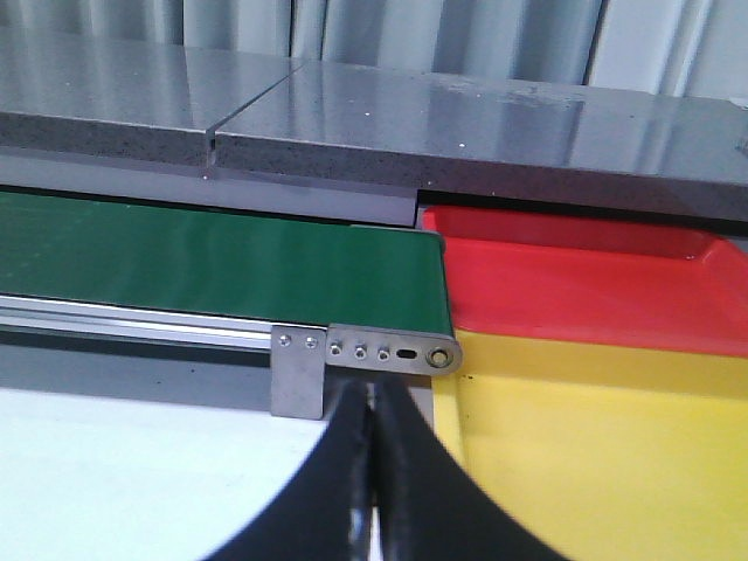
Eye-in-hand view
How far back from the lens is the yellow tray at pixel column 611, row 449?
361 millimeters

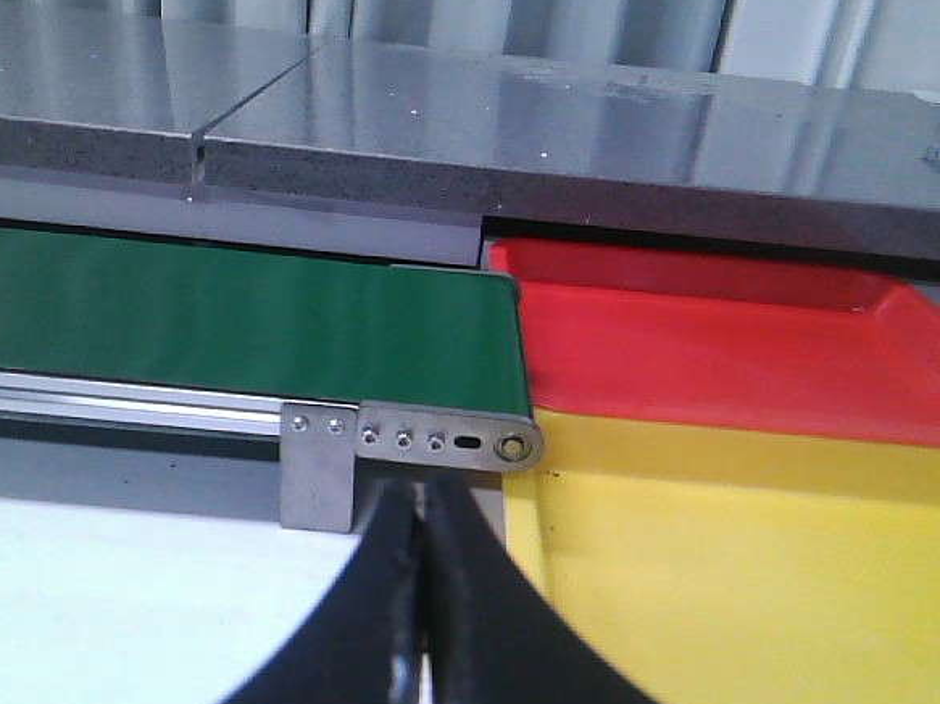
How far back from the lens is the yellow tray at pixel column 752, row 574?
361 millimeters

